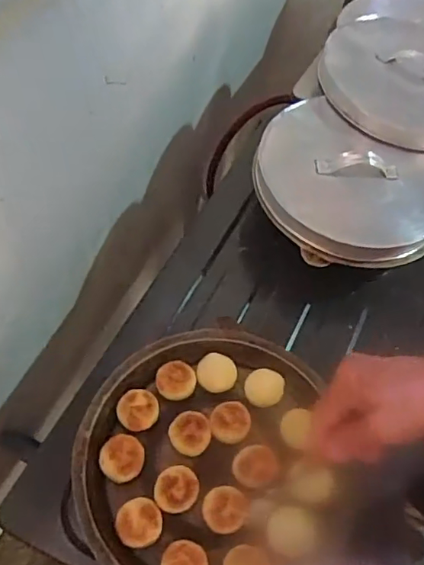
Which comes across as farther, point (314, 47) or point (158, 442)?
point (314, 47)

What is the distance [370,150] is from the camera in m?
0.694

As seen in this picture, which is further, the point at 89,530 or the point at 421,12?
the point at 421,12

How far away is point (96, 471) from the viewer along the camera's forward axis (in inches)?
19.13

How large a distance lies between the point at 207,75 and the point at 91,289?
0.455 meters

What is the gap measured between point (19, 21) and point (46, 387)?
1.935 feet

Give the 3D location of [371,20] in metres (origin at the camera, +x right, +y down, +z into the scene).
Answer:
(0.238, -0.391, 0.788)

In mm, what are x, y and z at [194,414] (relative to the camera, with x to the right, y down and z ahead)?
(-18, 132, 520)

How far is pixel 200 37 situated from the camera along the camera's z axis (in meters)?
0.897

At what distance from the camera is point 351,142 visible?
27.49 inches

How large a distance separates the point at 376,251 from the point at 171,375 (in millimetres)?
283

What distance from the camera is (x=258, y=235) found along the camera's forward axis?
724mm

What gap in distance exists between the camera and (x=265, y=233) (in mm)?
725

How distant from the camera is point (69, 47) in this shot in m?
0.541

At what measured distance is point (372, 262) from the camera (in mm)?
631

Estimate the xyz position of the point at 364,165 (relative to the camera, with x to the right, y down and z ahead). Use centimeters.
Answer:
(19.2, -14.7, 65.6)

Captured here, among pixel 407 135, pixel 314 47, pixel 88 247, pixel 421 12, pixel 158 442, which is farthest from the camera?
pixel 314 47

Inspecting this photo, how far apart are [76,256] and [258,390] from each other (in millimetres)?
338

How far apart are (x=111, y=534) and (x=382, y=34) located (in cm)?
74.5

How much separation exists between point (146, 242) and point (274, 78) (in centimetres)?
56.6

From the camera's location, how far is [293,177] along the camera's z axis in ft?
2.176

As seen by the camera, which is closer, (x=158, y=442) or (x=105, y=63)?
(x=158, y=442)

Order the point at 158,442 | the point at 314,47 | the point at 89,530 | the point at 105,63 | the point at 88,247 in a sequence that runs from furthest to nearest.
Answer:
the point at 314,47
the point at 88,247
the point at 105,63
the point at 158,442
the point at 89,530
